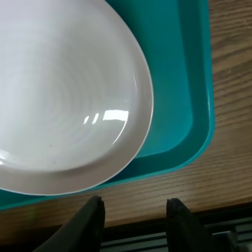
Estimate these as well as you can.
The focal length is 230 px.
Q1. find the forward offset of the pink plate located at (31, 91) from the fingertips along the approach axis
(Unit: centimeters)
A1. 10.0 cm.

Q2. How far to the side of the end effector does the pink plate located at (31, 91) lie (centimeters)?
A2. Left by 8.1 cm.

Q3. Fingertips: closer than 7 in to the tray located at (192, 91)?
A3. Yes.

